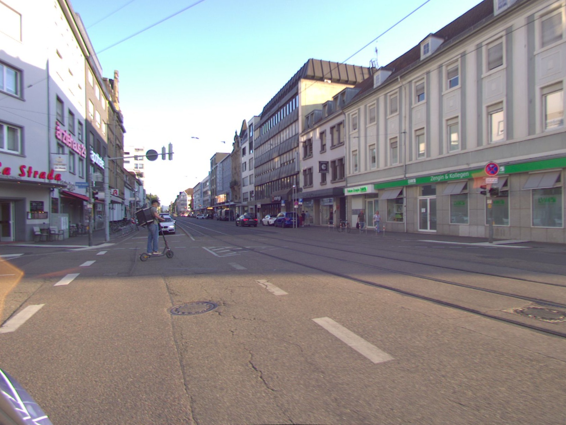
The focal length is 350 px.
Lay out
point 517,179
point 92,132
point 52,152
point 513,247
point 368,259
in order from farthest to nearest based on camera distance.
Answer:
point 92,132
point 52,152
point 517,179
point 513,247
point 368,259

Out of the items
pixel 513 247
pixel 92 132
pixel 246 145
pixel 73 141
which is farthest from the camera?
pixel 246 145

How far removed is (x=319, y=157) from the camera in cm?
3912

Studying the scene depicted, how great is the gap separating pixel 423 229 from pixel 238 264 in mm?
18056

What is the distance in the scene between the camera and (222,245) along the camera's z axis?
1597 centimetres

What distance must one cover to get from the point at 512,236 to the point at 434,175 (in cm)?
600

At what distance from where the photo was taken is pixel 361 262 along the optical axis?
947 cm

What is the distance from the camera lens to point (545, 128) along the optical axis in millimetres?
16049

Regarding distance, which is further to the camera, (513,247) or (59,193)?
(59,193)

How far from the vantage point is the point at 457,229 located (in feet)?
68.0

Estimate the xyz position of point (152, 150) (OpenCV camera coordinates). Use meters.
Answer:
(-8.38, -3.85, 22.90)

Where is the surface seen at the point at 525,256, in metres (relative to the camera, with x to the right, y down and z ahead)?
(7.41, 1.30, 10.60)

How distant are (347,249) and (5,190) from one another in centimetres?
1816

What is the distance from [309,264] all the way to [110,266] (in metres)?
5.28

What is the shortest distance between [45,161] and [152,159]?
611 cm

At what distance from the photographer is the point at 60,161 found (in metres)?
22.6

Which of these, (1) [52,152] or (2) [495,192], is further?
(1) [52,152]

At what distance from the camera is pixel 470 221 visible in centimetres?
1982

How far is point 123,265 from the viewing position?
975 cm

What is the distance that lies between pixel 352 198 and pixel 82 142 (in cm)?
2477

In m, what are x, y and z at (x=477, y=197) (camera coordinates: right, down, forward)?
(10.86, -0.81, 19.37)

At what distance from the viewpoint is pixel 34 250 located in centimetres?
1568

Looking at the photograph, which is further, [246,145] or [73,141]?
[246,145]
